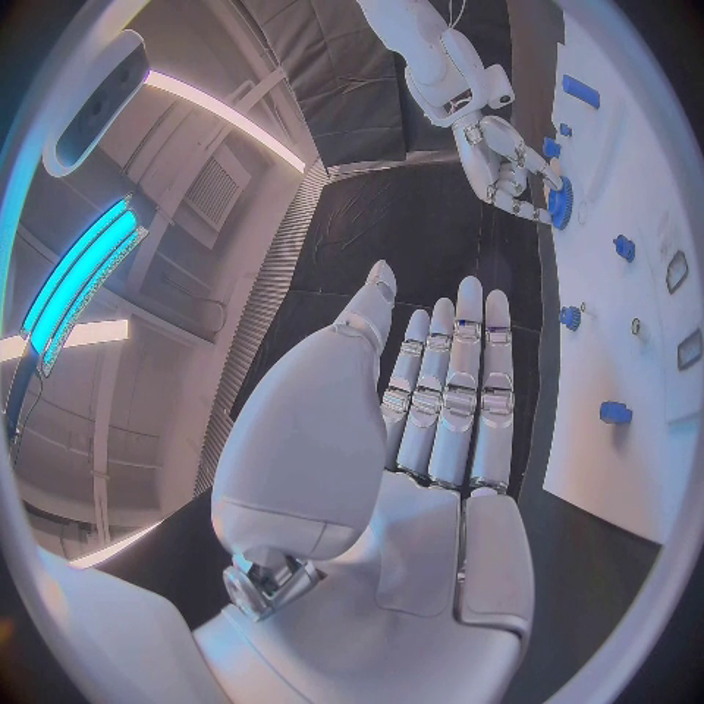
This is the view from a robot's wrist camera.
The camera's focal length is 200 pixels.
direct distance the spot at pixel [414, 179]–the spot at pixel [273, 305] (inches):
42.5
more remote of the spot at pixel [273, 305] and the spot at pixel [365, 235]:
spot at pixel [273, 305]
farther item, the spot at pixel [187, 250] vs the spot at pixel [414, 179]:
spot at pixel [187, 250]
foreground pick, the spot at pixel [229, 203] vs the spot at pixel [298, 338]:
spot at pixel [298, 338]
